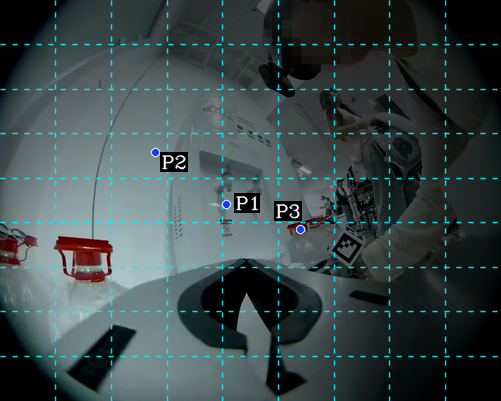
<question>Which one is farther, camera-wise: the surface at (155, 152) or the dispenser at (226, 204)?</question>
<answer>the surface at (155, 152)</answer>
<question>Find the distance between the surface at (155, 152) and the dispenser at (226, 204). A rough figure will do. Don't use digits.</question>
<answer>forty-nine centimetres</answer>
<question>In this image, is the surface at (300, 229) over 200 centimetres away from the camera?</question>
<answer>no</answer>
